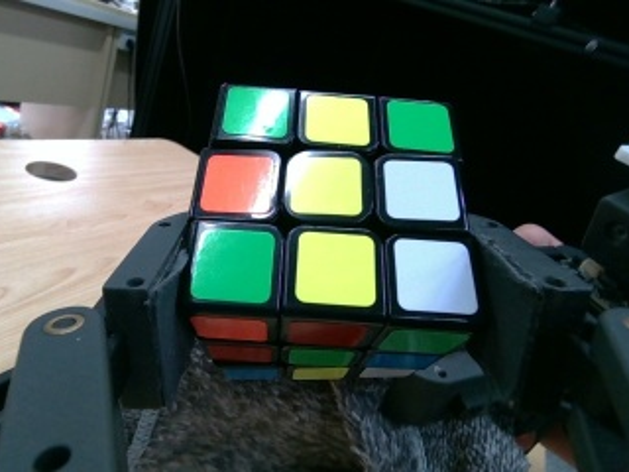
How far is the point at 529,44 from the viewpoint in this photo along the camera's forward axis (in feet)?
3.132

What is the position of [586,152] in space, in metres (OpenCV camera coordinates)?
(0.582, -0.180, 0.962)

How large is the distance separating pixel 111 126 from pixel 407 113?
2.072 meters

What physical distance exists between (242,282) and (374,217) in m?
0.032

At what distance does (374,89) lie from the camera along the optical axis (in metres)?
1.137

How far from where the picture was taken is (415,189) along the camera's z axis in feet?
0.317

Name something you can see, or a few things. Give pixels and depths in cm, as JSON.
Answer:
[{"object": "puzzle cube", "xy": [333, 231], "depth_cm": 9.1}]

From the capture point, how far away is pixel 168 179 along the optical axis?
524 mm

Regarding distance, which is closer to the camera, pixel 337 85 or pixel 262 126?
pixel 262 126

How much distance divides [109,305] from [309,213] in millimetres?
44

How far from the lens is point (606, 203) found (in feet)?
0.603

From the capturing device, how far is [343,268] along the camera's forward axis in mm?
88

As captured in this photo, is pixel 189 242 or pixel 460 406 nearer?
pixel 189 242

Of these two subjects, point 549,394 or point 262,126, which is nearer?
point 549,394

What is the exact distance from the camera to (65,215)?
368 mm

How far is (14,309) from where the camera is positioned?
254 millimetres

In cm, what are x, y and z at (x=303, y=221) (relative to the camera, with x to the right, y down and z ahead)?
(-0.3, -0.3, 9.2)

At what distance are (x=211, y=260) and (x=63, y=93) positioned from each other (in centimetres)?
190.6
